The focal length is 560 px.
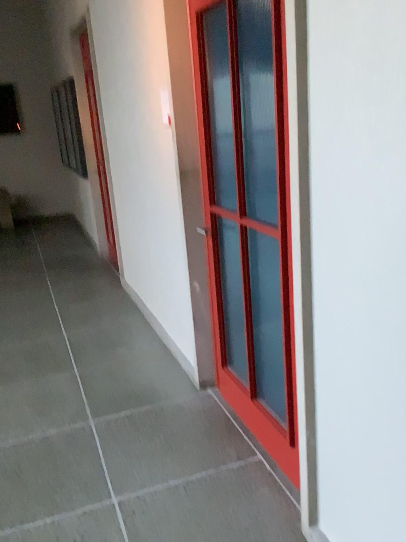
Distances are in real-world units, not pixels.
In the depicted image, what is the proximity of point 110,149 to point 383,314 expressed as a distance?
3864mm

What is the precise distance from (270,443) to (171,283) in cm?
139

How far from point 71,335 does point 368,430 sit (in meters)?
2.85

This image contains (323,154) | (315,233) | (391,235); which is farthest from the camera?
(315,233)

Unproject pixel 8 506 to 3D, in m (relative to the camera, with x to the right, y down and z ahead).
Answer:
(-0.83, 1.00, 2.36)

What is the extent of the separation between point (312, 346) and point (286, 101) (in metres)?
0.78

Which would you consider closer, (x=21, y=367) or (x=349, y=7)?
(x=349, y=7)

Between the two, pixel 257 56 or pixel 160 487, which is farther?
pixel 257 56

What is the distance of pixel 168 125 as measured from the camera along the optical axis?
289 cm

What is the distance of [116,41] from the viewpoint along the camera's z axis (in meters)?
3.94

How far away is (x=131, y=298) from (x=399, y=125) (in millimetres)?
3717

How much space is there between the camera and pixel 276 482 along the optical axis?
2315mm

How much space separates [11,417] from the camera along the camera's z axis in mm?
3046

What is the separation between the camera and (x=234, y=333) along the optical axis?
2.74m

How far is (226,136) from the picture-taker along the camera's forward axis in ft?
8.78

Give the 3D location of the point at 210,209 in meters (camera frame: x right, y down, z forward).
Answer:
(0.04, -0.31, 2.82)

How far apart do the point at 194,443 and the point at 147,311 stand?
1781 millimetres

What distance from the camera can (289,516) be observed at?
7.06 ft

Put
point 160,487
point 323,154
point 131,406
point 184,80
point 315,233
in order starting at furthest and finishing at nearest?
point 131,406, point 184,80, point 160,487, point 315,233, point 323,154

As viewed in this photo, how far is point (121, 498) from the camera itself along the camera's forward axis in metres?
2.35

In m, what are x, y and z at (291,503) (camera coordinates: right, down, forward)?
(0.35, 0.91, 2.17)

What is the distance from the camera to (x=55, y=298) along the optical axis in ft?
16.1
